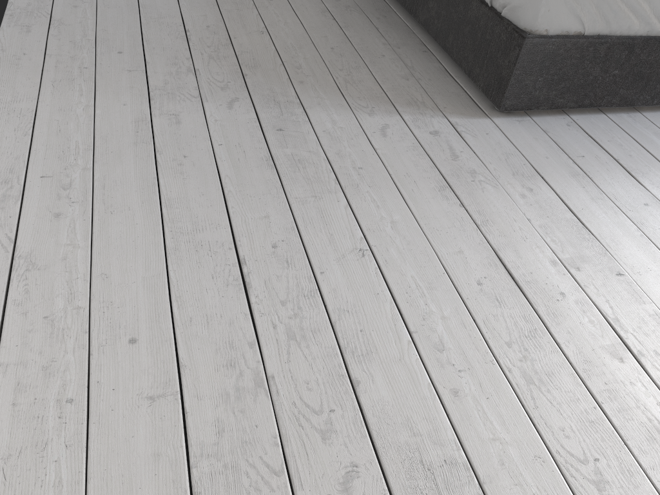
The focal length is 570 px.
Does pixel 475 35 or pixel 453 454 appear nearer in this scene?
pixel 453 454

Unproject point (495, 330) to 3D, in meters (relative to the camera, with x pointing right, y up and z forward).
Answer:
(0.39, -0.20, 1.36)

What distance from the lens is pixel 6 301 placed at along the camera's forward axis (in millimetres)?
1271

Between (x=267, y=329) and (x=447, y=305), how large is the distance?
0.45 m

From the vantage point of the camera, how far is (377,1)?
9.57ft

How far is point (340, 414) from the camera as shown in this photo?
115 centimetres

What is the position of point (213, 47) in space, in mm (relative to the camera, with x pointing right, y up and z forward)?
(-470, 796, 2296)

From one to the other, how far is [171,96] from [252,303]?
38.8 inches

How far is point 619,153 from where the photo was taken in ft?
6.79

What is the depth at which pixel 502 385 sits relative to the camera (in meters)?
1.25

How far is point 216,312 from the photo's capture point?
1.30 meters

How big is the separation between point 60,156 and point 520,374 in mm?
1376

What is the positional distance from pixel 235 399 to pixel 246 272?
1.16ft

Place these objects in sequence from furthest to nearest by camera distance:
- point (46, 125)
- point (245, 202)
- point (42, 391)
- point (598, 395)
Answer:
point (46, 125) > point (245, 202) > point (598, 395) > point (42, 391)

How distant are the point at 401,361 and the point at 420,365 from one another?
44mm

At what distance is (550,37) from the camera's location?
6.42 ft

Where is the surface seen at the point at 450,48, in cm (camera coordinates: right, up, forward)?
(51, 83, 240)

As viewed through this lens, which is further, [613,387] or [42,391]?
[613,387]

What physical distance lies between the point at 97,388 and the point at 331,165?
97 cm

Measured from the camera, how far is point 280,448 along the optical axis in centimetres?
108

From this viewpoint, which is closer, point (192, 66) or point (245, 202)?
point (245, 202)

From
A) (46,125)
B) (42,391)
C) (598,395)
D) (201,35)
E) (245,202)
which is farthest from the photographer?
(201,35)

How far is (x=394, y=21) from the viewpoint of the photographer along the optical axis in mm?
2744
